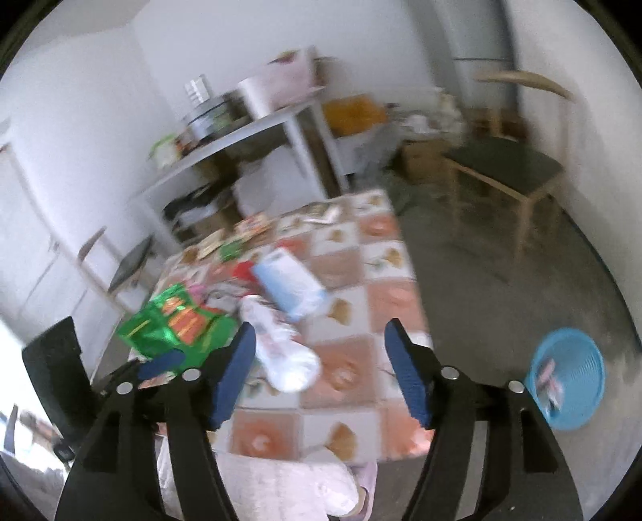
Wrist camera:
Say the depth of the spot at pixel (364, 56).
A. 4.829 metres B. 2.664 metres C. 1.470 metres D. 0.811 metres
C
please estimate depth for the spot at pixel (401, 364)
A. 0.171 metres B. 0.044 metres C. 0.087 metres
C
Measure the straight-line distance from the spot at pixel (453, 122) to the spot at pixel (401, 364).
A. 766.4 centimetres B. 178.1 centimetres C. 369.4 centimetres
B
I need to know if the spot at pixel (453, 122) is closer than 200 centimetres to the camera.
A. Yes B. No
A
